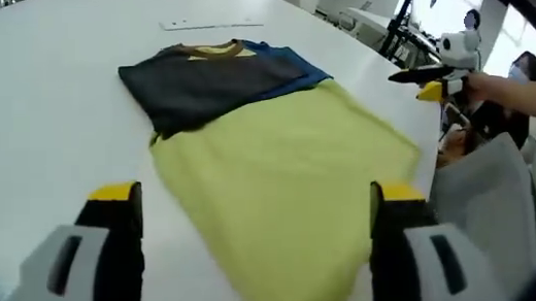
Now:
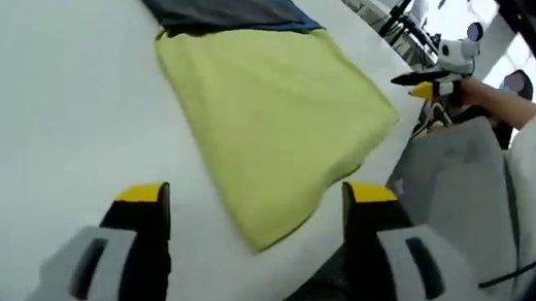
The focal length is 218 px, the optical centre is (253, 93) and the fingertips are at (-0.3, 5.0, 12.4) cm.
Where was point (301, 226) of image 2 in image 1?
out of view
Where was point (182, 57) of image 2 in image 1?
[183, 162]
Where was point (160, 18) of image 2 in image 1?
[151, 114]
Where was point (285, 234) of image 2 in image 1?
out of view
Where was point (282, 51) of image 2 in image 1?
[290, 120]
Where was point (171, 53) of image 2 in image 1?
[170, 160]
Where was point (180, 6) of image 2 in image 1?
[172, 96]
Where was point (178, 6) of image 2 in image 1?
[170, 96]
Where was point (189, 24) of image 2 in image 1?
[184, 119]
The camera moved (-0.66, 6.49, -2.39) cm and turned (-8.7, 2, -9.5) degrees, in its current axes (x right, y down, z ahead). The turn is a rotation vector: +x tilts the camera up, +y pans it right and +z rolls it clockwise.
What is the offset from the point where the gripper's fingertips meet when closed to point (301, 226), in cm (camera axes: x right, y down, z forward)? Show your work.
Match in image 1: out of view, so can't triangulate
Depth ~ 15.9 cm
Right of the camera ~ 4.1 cm
Down from the camera ~ 11.5 cm
From the fingertips = (right, down, depth) - fingertips = (4.1, 11.5, 15.9) - (-0.3, 5.0, 12.4) = (4.4, 6.5, 3.5) cm
Is that point where the fingertips would close? no
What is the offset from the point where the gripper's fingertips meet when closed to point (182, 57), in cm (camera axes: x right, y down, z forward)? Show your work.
Match in image 1: (183, 162)
Lens distortion: too large to triangulate
Depth ~ 22.8 cm
Right of the camera ~ -7.8 cm
Down from the camera ~ -3.9 cm
From the fingertips = (right, down, depth) - fingertips = (-7.8, -3.9, 22.8) - (-0.3, 5.0, 12.4) = (-7.5, -8.9, 10.4) cm
Is that point where the fingertips would close? no
